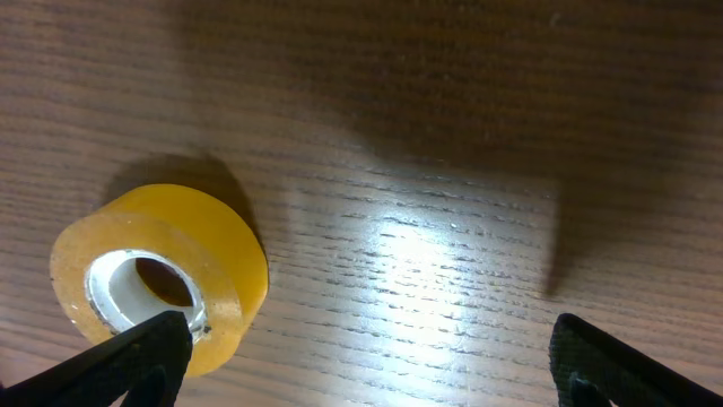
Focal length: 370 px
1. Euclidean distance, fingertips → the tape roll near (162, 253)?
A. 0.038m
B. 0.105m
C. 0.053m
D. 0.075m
C
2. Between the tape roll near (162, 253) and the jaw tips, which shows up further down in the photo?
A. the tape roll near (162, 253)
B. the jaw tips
B
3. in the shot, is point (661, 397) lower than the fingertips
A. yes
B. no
A
